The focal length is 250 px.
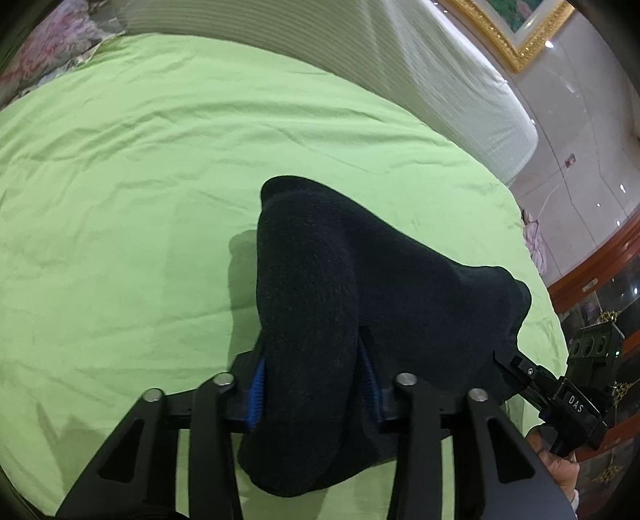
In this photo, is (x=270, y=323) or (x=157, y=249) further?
(x=157, y=249)

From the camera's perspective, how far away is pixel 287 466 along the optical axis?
0.073 metres

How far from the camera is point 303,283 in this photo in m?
0.101

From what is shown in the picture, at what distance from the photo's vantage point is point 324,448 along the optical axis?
7.8 centimetres

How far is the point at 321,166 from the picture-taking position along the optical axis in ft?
0.795

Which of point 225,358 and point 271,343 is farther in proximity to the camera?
point 225,358

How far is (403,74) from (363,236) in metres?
0.516

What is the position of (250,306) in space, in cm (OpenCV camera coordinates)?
(-4.3, 2.5, 15.4)

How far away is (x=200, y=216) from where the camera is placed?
16.3cm

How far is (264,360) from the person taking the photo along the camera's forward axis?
0.092m

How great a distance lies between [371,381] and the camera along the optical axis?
0.257 ft

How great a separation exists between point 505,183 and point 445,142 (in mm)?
436

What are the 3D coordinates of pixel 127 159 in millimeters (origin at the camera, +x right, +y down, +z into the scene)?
(-165, -95, 152)

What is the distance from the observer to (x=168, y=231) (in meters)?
0.148

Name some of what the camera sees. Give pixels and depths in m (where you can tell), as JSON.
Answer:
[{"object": "white ribbed headboard cushion", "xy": [420, 72], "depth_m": 0.394}, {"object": "wooden cabinet", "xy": [600, 280]}, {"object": "black pants", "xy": [360, 280]}, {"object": "green bed sheet", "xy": [119, 199], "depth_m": 0.138}]

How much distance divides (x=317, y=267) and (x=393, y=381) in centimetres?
5.5

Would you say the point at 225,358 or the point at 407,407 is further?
the point at 225,358

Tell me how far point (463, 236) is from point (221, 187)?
12.99 inches
